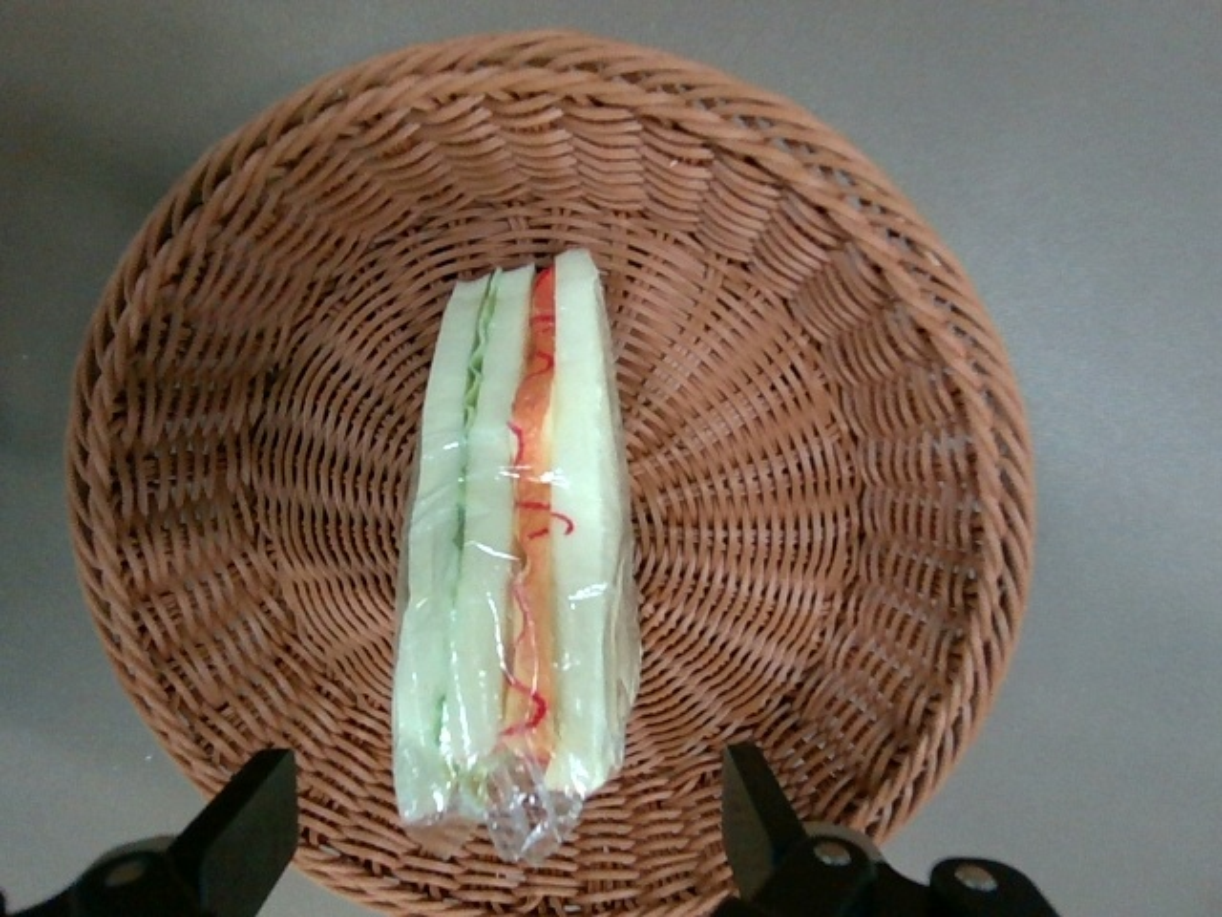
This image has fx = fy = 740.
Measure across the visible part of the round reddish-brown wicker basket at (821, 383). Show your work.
Physical size ≈ 28.8 cm
Opposite edges: (69, 474), (1032, 474)
Size in the image = 1032 - 69 = 963 px
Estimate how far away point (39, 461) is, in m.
0.281
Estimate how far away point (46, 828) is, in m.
0.326
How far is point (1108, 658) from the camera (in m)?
0.278
